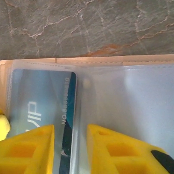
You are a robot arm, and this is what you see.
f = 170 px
How far laterally do the gripper fingers have to travel to be aligned with the credit card located at [39, 96]? A rough figure will do. Reply in plain English.

Looks like 2 cm left.

If the gripper moves 1.2 cm in the direction it points, is it still short of the credit card located at [39, 96], or not?

Yes

